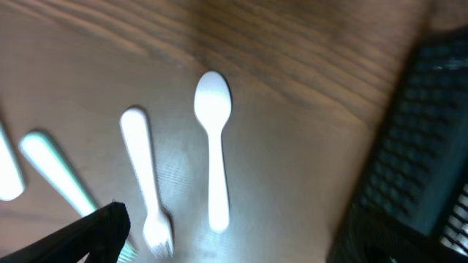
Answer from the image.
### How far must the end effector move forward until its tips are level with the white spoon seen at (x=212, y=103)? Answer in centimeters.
I'd say 13.7 centimeters.

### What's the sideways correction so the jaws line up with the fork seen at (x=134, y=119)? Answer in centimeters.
Around 9.4 centimeters left.

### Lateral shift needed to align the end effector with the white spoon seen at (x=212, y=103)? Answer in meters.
Roughly 0.021 meters left.

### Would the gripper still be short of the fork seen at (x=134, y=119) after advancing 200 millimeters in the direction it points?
No

